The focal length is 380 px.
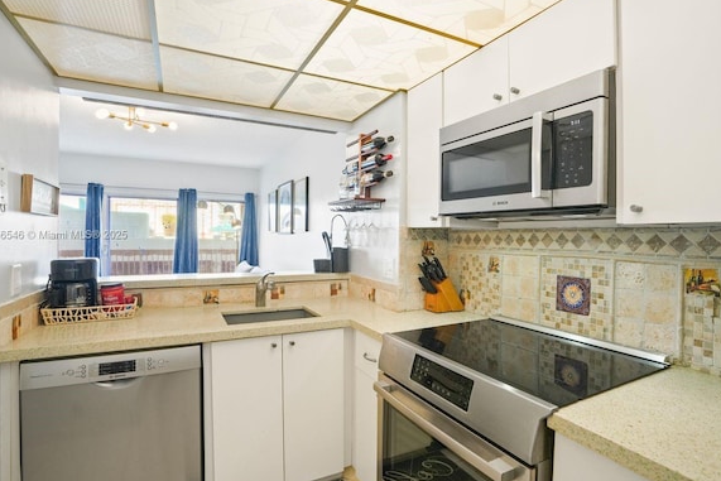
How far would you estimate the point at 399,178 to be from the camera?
2037 mm

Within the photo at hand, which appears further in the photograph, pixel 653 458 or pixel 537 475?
pixel 537 475

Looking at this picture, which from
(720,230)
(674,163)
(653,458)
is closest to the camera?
(653,458)

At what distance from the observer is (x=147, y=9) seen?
1317mm

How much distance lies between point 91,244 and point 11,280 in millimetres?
4378

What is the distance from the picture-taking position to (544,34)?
125cm

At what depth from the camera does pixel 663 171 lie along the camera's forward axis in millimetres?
945

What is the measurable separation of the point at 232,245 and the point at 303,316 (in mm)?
4275

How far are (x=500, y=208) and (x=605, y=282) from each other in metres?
0.48

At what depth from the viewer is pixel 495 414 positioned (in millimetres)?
1036

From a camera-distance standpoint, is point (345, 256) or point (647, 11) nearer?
point (647, 11)

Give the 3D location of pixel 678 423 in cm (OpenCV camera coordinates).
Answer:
(73, 42, 85)

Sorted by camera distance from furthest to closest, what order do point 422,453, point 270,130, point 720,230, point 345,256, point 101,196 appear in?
point 101,196, point 270,130, point 345,256, point 422,453, point 720,230

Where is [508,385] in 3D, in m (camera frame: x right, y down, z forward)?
(0.42, 0.41, 1.06)

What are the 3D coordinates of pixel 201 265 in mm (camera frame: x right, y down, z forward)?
(-2435, 387, 5881)

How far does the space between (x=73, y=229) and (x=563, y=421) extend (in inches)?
242

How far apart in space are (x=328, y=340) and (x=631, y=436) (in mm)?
1312

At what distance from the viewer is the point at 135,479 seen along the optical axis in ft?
5.14

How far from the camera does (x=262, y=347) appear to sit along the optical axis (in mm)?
1747

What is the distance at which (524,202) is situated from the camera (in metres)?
1.26

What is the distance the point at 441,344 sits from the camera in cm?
147

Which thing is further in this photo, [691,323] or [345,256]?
[345,256]

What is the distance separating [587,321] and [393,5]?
4.46ft
